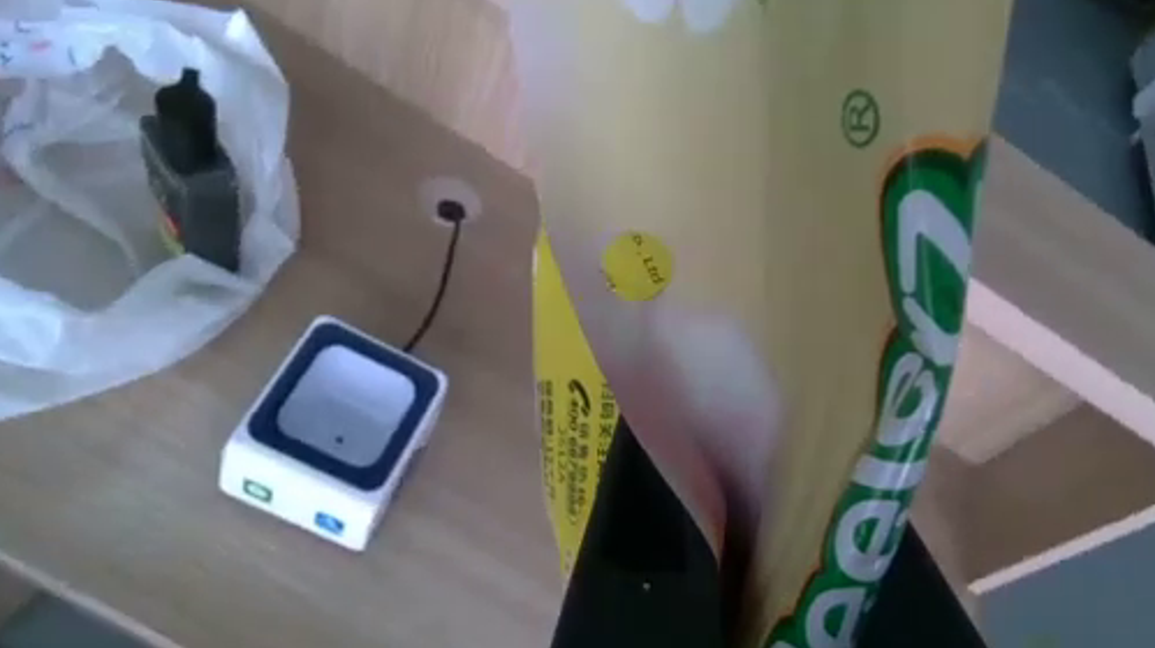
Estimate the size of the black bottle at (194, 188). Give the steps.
Physical size ≈ 10.9 cm
Edges: (168, 86), (214, 263)
Size in the image = sqrt((214 - 168)^2 + (263 - 86)^2) = 183 px
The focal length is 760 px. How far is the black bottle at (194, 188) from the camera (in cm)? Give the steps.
Depth = focal length * physical size / size in the image = 760 * 10.9 / 183 = 45.3 cm
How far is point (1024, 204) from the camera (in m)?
0.52
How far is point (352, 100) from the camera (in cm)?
63.8
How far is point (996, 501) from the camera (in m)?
0.70
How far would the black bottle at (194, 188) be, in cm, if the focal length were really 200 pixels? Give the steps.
Depth = focal length * physical size / size in the image = 200 * 10.9 / 183 = 11.9 cm
